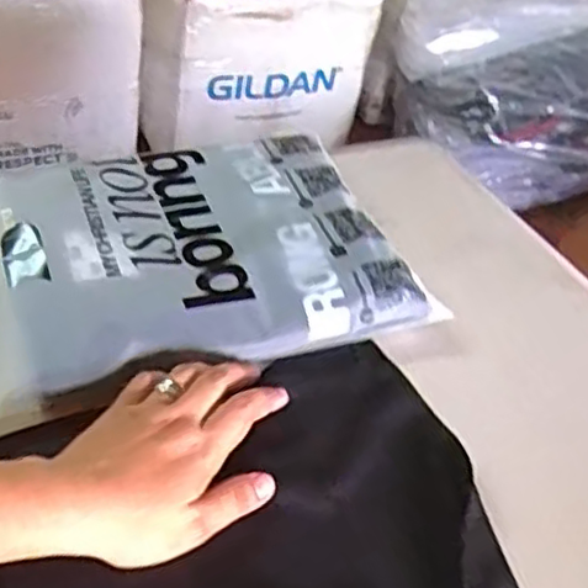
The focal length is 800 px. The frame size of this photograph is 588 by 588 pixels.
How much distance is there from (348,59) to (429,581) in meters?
1.345

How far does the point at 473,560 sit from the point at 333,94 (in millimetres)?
1356

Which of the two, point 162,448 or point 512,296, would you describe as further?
point 512,296

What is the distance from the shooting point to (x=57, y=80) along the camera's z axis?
4.635ft

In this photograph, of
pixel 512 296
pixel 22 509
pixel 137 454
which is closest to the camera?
pixel 22 509

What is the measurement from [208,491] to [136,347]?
0.350 feet

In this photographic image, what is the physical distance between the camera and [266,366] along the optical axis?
0.540 m

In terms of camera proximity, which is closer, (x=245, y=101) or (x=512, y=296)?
(x=512, y=296)

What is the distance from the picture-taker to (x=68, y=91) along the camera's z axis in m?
1.431

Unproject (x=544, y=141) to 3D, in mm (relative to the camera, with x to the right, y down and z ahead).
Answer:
(502, -315, 1731)

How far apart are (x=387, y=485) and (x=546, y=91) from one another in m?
1.476

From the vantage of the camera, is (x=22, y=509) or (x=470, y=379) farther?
(x=470, y=379)

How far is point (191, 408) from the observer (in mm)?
469

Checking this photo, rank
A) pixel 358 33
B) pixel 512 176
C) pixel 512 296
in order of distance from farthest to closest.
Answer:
pixel 512 176
pixel 358 33
pixel 512 296

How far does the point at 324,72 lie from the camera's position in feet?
5.363

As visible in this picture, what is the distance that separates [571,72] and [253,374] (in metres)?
1.492

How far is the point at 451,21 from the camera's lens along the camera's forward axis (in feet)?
5.105

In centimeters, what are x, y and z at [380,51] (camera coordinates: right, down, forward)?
(19.1, -55.5, 186.1)

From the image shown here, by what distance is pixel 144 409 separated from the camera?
1.533 feet

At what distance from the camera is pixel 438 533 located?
18.57 inches

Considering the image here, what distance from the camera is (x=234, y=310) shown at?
0.539 meters

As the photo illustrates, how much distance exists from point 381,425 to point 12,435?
0.759 feet

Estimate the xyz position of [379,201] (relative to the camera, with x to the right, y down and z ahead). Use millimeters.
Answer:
(71, -81, 712)
